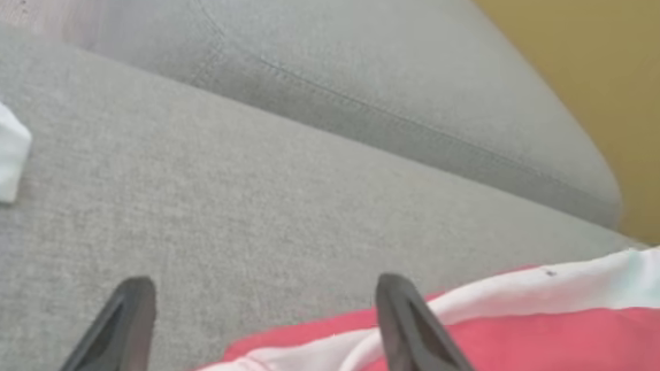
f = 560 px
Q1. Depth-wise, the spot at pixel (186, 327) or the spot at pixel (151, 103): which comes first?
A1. the spot at pixel (186, 327)

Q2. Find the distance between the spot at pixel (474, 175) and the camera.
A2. 54.7 cm

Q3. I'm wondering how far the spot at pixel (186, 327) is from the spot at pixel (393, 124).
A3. 37.5 cm

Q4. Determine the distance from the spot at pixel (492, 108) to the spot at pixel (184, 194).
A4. 44.4 cm

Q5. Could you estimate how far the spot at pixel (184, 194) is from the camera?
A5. 18.4 cm

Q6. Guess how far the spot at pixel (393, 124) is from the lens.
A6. 49.3 cm

